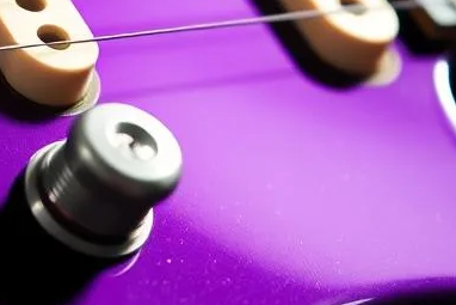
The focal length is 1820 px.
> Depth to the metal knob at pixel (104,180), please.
about 299 mm
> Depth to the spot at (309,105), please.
about 352 mm
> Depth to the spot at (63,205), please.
about 307 mm
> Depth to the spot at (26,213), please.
about 311 mm
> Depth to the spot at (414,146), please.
about 351 mm
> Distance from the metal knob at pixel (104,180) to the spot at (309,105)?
about 68 mm
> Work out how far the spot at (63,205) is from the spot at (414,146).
about 82 mm
